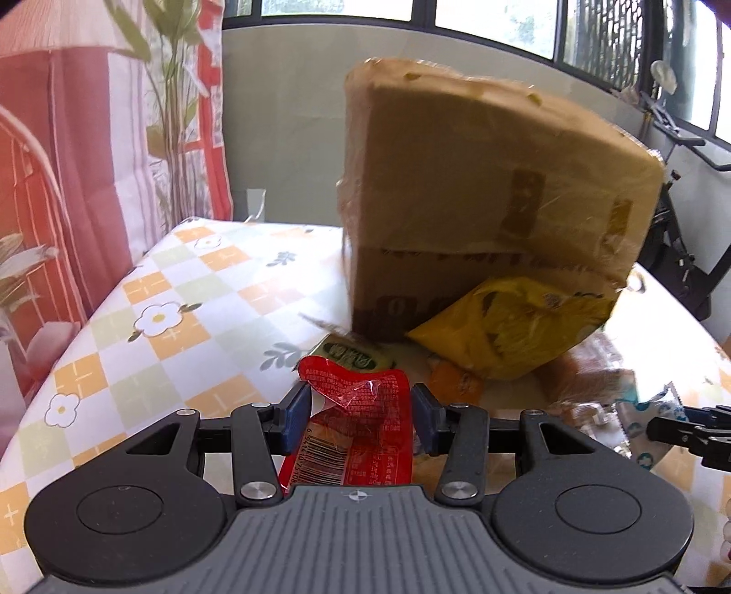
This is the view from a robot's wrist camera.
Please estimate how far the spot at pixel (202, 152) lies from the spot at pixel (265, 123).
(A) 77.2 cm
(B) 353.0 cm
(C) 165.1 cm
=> (A) 77.2 cm
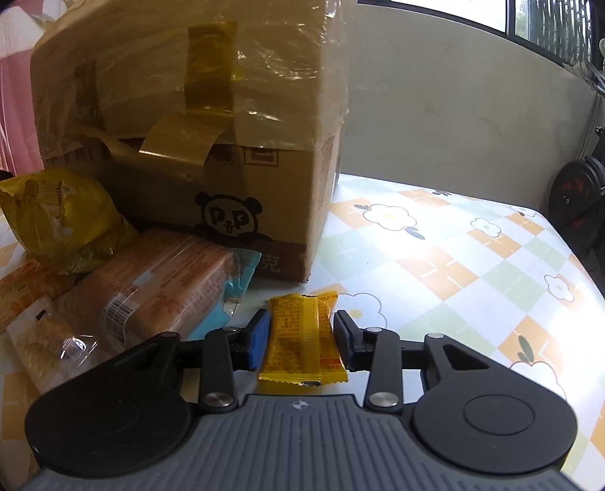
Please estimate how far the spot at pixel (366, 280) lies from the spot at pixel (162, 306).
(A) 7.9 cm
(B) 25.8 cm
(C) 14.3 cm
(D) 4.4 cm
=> (C) 14.3 cm
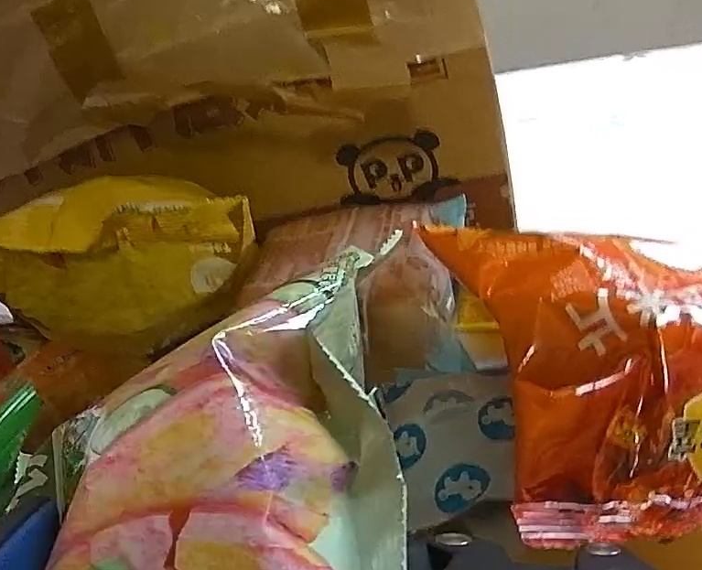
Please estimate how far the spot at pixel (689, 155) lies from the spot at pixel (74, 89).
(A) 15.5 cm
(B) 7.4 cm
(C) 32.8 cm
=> (C) 32.8 cm
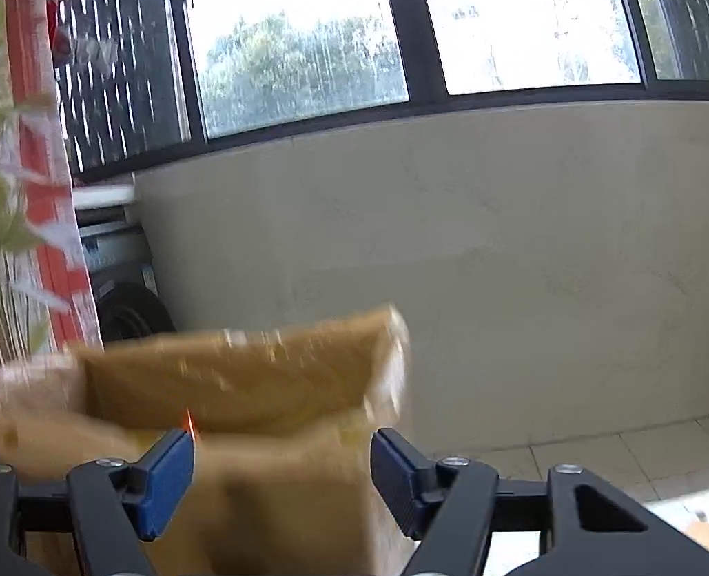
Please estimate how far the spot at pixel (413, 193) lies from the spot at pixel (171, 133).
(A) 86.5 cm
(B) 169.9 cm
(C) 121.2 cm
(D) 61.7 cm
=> (A) 86.5 cm
